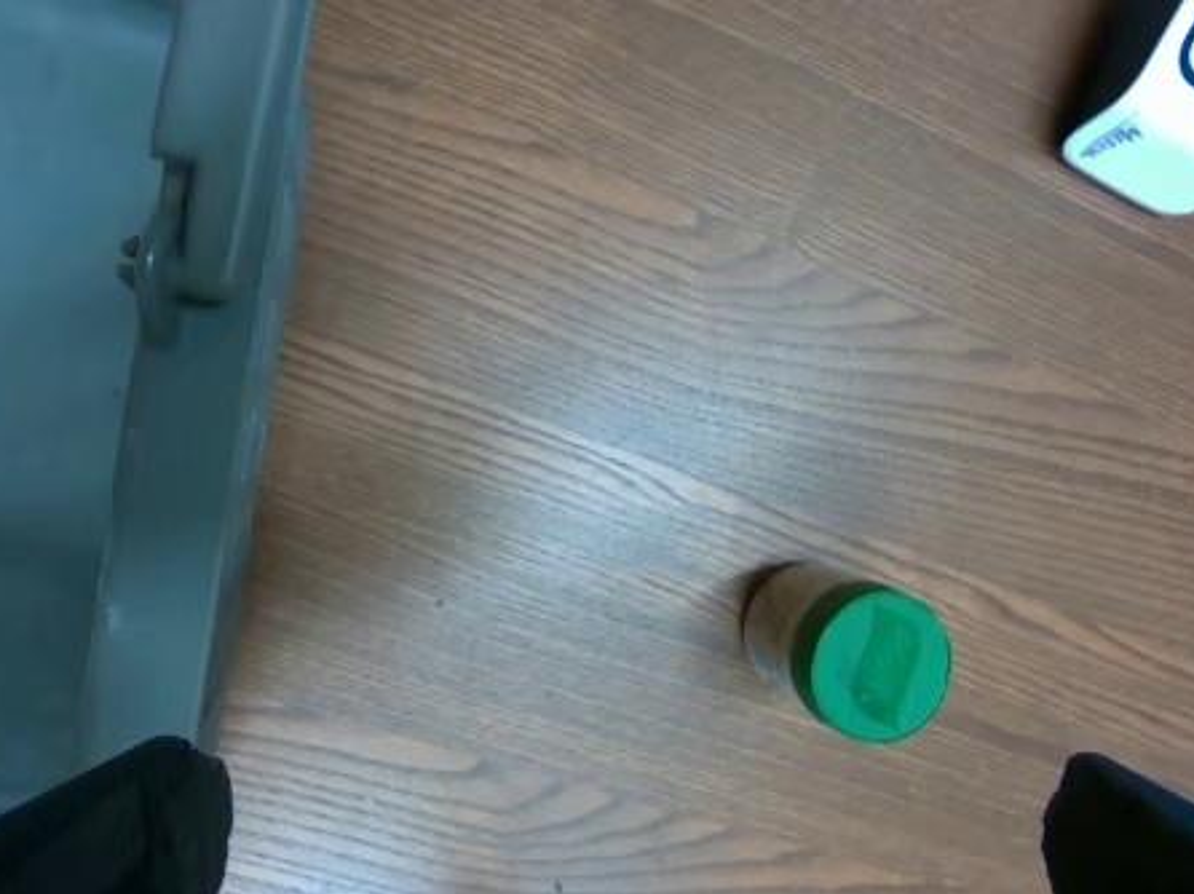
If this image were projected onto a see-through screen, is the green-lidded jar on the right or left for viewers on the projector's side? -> right
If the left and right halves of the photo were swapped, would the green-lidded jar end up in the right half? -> no
